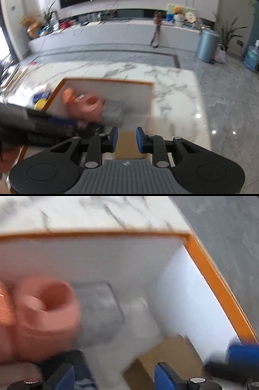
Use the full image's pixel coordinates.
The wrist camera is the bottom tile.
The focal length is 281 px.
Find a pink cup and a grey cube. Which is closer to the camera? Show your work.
Pink cup: at (48, 315), depth ≈ 20.8 cm
Grey cube: at (98, 307), depth ≈ 26.0 cm
Compare the depths: 20.8 < 26.0
Closer: pink cup
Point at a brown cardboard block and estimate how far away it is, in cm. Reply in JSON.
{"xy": [176, 356], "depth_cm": 24.8}
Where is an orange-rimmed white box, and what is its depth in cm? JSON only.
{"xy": [222, 285], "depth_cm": 23.2}
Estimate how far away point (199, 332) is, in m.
0.267
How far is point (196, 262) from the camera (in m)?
0.257
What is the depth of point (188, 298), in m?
0.276
